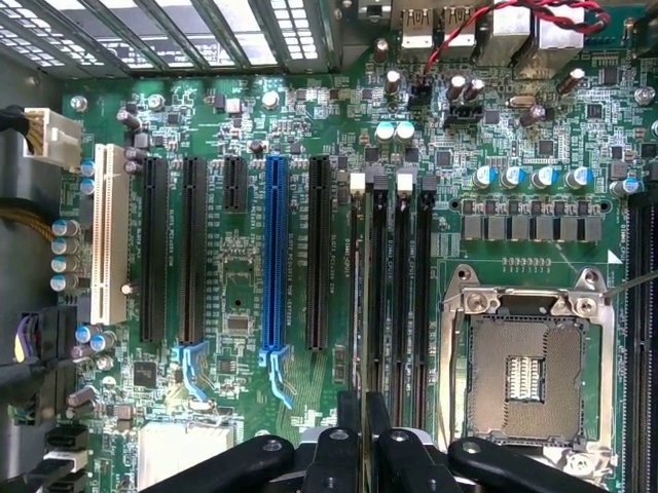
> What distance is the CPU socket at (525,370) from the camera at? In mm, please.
Approx. 184 mm
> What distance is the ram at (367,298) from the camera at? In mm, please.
Approx. 190 mm
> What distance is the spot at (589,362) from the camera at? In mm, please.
Approx. 182 mm
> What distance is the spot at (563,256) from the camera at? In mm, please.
Approx. 184 mm
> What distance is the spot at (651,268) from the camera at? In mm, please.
Approx. 177 mm
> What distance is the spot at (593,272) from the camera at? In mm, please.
Approx. 182 mm
